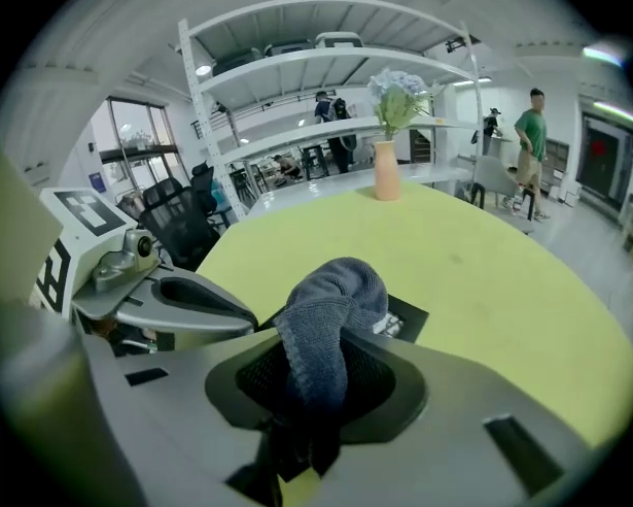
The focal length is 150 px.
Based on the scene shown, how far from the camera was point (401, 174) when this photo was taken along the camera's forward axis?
1.029 meters

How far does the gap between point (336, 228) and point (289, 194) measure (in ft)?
3.106

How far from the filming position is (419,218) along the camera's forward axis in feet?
0.817

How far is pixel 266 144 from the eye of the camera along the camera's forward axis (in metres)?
0.678

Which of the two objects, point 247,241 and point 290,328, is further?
point 247,241

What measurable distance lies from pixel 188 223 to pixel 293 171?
12.128 feet

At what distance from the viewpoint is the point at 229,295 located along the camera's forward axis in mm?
134

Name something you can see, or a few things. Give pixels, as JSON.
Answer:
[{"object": "cloth", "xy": [331, 299]}]

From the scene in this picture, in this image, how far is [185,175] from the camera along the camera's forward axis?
14.871 ft

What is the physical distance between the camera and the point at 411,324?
10.4 cm

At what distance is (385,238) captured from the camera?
0.229 meters

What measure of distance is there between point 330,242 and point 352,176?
116.7 centimetres

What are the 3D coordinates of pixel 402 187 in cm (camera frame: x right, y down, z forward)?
(25.4, -19.5, 40.1)

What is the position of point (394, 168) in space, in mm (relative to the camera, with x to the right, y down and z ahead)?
(171, -186, 294)

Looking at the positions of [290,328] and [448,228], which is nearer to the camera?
[290,328]

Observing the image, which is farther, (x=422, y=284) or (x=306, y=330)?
(x=422, y=284)

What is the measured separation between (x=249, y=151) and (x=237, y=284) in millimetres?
762

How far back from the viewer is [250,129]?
4878 millimetres
